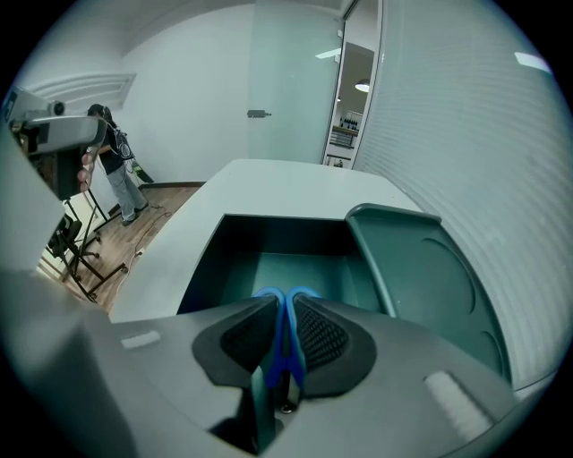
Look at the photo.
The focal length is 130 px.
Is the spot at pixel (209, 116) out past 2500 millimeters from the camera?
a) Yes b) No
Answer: b
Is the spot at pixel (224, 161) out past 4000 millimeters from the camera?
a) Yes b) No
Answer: b
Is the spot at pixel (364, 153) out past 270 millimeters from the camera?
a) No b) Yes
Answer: b
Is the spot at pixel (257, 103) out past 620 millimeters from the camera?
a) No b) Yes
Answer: b
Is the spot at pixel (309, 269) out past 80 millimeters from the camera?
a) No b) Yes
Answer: b
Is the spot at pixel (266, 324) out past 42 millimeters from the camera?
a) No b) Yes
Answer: b
